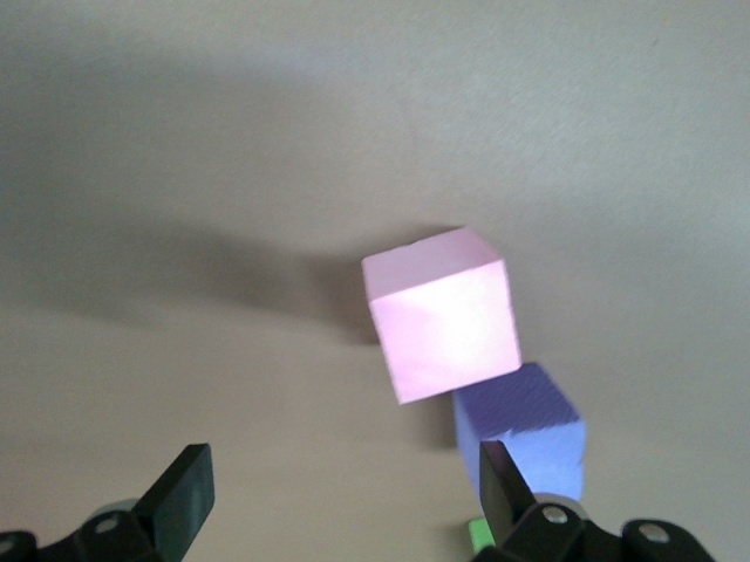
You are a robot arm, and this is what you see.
### If you crop this photo a little at a time from the bottom edge, which of the purple block seen at x=519, y=409 or the pink block seen at x=438, y=293 gets cut off first?
the purple block

### Which side should I shove the purple block seen at x=519, y=409 from, left or right, so it slides out of the frame across the closer side edge?
left

### If you faced the camera, which of your ears, right or left, would be nearer to the purple block seen at x=519, y=409?
left

